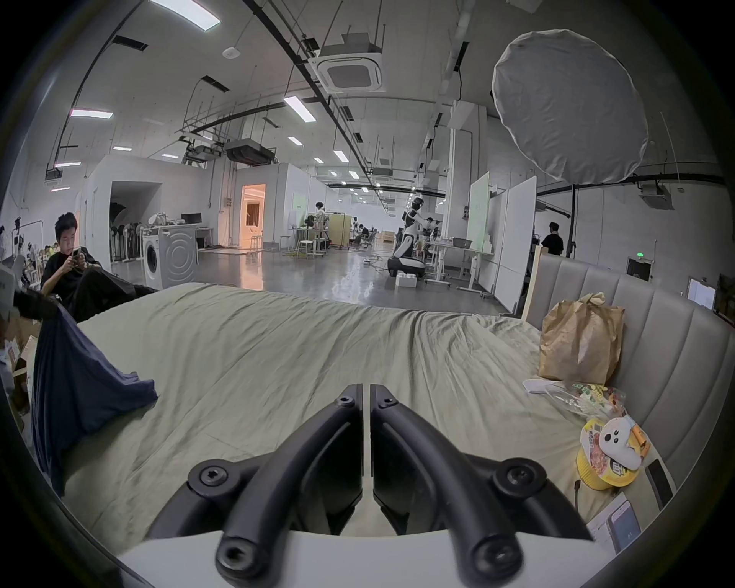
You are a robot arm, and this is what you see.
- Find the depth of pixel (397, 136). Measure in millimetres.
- That's 5836 mm.
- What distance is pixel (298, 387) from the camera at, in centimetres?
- Roughly 42.3 cm from the viewpoint.
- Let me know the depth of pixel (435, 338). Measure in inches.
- 28.1 in or so.
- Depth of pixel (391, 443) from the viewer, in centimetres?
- 6.9 cm, roughly.
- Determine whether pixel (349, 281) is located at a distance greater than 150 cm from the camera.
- Yes.
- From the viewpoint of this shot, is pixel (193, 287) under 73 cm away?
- No.
